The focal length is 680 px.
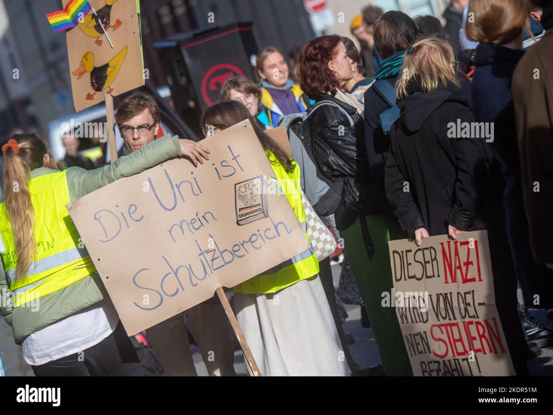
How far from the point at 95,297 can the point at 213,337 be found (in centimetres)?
102

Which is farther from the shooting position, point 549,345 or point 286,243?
point 549,345

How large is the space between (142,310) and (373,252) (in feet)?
4.58

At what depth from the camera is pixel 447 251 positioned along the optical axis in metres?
3.46

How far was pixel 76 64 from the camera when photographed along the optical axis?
4.37m

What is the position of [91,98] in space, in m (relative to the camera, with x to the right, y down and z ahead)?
(-1.16, -0.68, 4.30)

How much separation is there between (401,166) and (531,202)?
1.05 metres

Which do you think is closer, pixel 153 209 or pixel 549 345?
pixel 153 209

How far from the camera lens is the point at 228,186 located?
3.72 m

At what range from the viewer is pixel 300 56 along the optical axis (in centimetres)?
440

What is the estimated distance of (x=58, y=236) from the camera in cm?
369

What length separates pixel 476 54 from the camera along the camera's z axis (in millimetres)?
3115

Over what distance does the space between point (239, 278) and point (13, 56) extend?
4333 cm

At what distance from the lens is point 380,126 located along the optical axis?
12.7ft

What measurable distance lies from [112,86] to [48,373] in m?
1.70

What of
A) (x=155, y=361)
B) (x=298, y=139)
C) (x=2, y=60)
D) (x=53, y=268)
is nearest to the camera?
(x=53, y=268)

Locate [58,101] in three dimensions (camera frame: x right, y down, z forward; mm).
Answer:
(-9820, -4773, 30831)

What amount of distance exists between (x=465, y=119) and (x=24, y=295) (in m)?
2.48

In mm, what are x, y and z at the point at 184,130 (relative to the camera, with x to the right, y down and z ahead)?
(-873, -735, 6504)

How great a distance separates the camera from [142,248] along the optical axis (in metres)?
3.65

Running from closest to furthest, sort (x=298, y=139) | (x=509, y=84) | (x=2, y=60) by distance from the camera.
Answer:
(x=509, y=84)
(x=298, y=139)
(x=2, y=60)

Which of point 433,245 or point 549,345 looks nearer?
point 433,245

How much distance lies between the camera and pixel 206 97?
7.94m
